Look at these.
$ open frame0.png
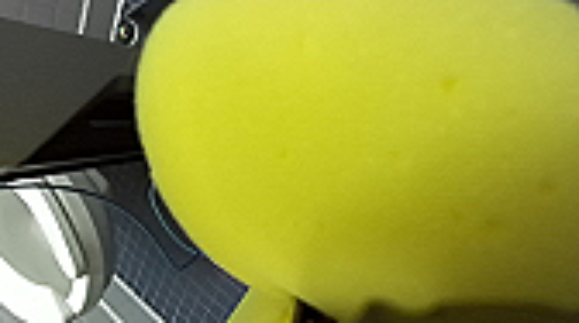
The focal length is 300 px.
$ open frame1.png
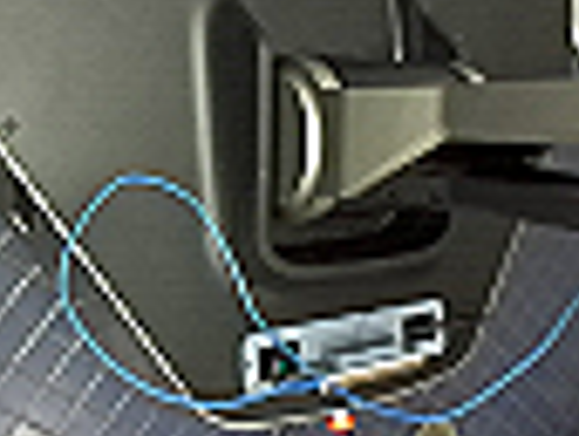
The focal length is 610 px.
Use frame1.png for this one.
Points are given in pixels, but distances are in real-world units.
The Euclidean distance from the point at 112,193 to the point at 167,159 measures 50 millimetres.
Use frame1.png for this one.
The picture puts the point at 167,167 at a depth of 466 millimetres.
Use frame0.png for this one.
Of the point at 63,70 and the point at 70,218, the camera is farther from the point at 70,218.
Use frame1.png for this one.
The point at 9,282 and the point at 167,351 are 315 millimetres apart.
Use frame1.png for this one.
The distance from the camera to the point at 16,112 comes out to 411 millimetres.
